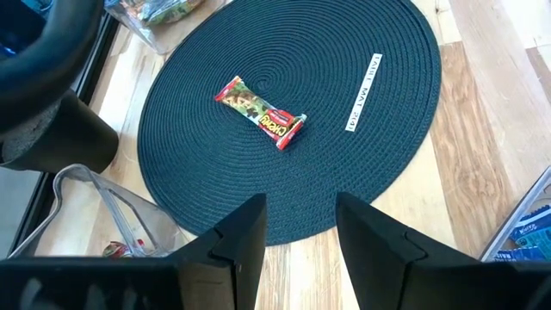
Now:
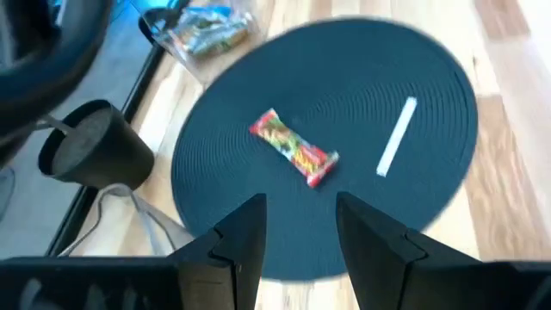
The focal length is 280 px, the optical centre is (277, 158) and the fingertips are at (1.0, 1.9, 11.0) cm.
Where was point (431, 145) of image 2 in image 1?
[397, 97]
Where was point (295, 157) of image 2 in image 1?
[263, 121]
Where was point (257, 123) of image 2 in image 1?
[222, 91]
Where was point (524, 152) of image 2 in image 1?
[485, 98]
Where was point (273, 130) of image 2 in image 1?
[238, 96]
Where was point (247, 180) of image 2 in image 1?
[216, 149]
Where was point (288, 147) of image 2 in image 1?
[255, 112]
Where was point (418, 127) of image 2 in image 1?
[384, 81]
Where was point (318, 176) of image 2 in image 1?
[287, 138]
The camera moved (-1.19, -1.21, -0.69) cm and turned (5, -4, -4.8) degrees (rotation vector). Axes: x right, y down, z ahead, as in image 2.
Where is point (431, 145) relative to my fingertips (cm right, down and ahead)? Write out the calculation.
Same point in image 1: (397, 97)
Lens distortion: small
Without the rotation = (397, 97) rotated by (-5, 4, 4.8) degrees = (423, 132)
Disparity in y = 132 − 145 = -13 px
Pixels from centre = 132 − 158 = -26 px
Depth = (focal length × move down − pixels from centre × move ahead) ÷ disparity = (280 × (-1.21) − (-26) × (-0.69)) ÷ (-13) = (-338.8 − 17.94) ÷ (-13) = -356.74 ÷ (-13) = 27.4 cm
Right of the camera ≈ 15.2 cm
Down from the camera ≈ -1.3 cm
Offset = (right, down, depth) − fingertips = (15.2, -1.3, 27.4) − (1.0, 1.9, 11.0) = (14.2, -3.2, 16.4) cm
Between the fingers? no
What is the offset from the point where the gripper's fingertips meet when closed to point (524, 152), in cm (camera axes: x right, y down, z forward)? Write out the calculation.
Same point in image 1: (485, 98)
Lens distortion: small, but there's too little parallax to triangulate reliably
Estimated depth ≈ 24.3 cm
Right of the camera ≈ 21.8 cm
Down from the camera ≈ -0.5 cm
Offset = (right, down, depth) − fingertips = (21.8, -0.5, 24.3) − (1.0, 1.9, 11.0) = (20.8, -2.4, 13.3) cm
Between the fingers? no
